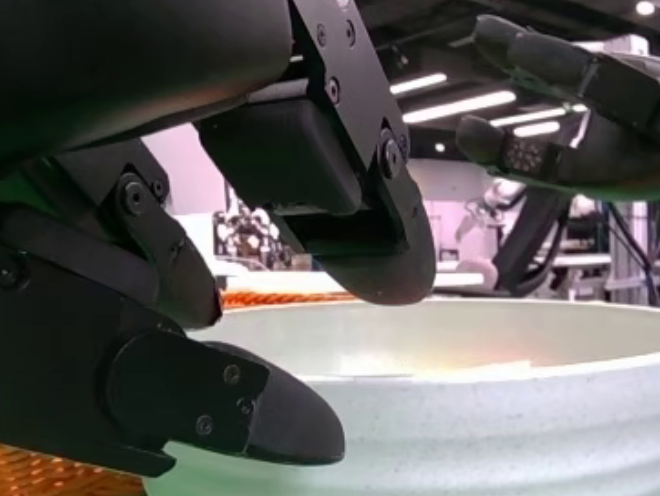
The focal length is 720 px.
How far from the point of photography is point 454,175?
7.161 metres

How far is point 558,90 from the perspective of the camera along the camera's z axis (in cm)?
43.3

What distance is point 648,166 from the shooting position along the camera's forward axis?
16.63 inches

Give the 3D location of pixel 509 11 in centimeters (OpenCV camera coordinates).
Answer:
(154.4, -203.5, 625.2)

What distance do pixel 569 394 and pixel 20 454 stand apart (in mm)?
234

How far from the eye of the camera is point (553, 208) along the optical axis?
2.093 metres

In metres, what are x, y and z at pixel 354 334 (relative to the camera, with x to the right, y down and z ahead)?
(0.012, 0.044, 0.365)

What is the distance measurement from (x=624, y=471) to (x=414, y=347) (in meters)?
0.202

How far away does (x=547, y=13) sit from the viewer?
20.984 ft

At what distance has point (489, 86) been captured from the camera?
6812 mm

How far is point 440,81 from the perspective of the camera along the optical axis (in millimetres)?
6754

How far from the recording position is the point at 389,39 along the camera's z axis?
639.5cm

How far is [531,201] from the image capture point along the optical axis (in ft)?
7.276

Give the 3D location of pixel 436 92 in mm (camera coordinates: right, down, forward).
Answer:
(1001, -1469, 6829)
